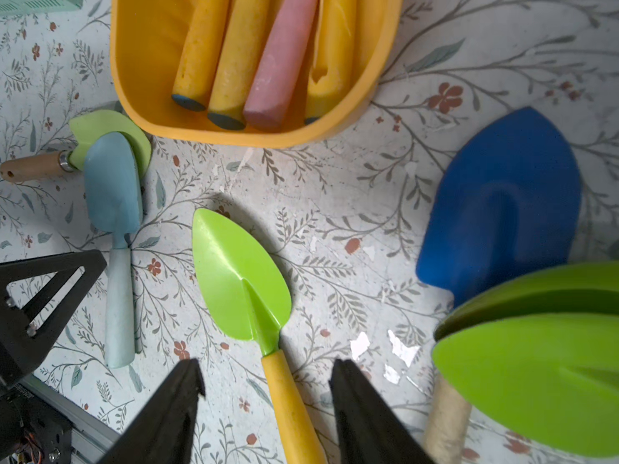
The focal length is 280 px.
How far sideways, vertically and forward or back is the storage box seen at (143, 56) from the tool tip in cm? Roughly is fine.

9 centimeters left, 9 centimeters up and 15 centimeters forward.

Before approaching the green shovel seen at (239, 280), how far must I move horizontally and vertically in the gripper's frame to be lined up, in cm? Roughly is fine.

2 centimeters left and 5 centimeters down.

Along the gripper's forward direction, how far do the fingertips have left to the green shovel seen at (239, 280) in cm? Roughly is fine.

About 11 centimeters.

